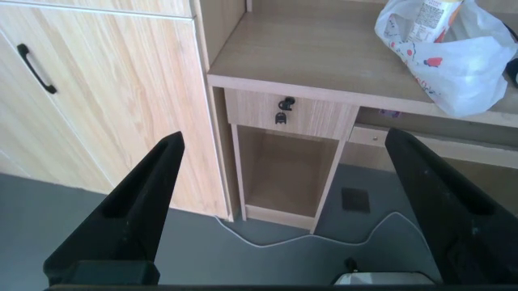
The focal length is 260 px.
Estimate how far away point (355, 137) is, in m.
0.59
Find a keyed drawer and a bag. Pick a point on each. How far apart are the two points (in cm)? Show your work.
Keyed drawer: pixel (316, 117), depth ≈ 56.9 cm
Bag: pixel (457, 65), depth ≈ 41.4 cm
Offset in the image plane ≈ 20.2 cm
Depth offset = 56.9 - 41.4 = 15.5 cm
Total distance = √(offset in the image plane² + depth offset²) = √(20.2² + 15.5²) = 25.5 cm
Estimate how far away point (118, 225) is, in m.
0.08
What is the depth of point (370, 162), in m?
1.17
